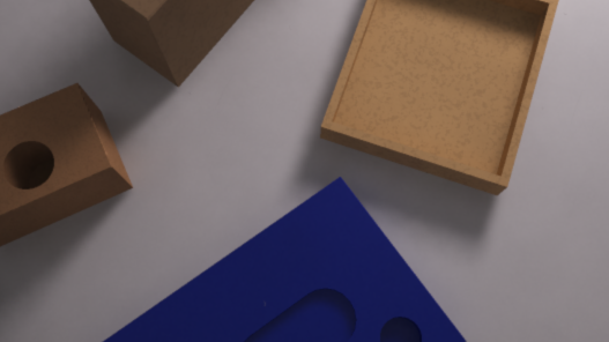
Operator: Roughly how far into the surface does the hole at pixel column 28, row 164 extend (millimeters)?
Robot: 30
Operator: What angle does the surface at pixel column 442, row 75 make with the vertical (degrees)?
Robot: 90
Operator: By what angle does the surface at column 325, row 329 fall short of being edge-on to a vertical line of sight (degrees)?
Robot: 90
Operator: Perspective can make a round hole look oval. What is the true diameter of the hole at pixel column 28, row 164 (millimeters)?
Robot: 26
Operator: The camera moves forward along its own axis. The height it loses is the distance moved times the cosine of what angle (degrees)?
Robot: 17
